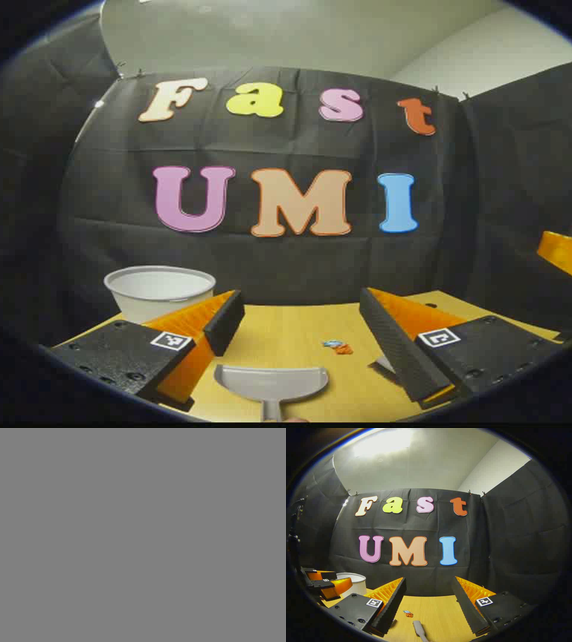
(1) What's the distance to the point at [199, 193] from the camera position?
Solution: Roughly 0.824 m.
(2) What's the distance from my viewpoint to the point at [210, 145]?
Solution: Roughly 0.815 m.
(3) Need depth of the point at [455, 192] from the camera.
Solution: Roughly 0.868 m.
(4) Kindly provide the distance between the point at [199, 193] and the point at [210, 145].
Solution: Roughly 0.206 m.
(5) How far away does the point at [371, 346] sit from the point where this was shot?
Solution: Roughly 0.538 m.
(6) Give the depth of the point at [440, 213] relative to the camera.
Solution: Roughly 0.875 m.
